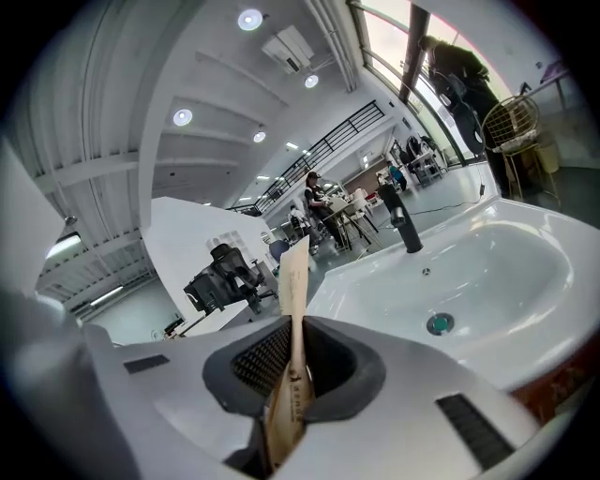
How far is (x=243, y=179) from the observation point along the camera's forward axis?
7.38 meters

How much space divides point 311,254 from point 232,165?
649.5 cm

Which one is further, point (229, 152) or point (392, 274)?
point (229, 152)

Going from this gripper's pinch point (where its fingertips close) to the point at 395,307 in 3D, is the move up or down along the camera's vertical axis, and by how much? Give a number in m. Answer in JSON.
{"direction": "down", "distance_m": 0.082}

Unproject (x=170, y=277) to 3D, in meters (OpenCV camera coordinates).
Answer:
(-2.418, 0.583, 2.075)

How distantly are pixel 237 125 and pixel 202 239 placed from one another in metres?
5.12

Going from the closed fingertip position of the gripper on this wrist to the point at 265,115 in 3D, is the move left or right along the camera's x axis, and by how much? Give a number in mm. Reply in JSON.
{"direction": "left", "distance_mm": 1433}

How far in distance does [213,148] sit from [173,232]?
4.78 m

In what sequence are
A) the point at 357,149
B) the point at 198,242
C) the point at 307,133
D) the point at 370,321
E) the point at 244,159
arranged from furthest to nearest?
1. the point at 244,159
2. the point at 307,133
3. the point at 357,149
4. the point at 198,242
5. the point at 370,321

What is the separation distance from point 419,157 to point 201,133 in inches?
289.49

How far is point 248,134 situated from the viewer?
533.4 centimetres

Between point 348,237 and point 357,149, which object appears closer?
point 348,237

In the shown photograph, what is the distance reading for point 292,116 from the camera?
4963 mm

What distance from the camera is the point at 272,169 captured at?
7487mm

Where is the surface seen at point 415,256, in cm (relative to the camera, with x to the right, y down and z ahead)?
(27.8, 2.3, 28.5)

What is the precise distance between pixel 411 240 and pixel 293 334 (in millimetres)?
350

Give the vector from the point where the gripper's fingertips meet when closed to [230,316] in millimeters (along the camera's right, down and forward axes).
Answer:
(-439, 394, 699)

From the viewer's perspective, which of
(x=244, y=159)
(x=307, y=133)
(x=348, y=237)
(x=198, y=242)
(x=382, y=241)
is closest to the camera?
(x=382, y=241)

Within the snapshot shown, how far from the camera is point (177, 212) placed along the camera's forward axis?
2997mm

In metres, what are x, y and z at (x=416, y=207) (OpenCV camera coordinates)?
(2.005, -0.671, 1.988)

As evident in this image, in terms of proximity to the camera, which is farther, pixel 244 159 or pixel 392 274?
pixel 244 159

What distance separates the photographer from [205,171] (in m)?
5.67

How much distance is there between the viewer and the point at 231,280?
1.96 m

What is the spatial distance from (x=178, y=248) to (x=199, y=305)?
137.3 centimetres

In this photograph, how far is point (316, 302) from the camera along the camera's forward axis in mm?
393

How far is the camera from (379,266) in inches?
13.85

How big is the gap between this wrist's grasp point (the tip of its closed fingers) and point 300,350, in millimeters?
30
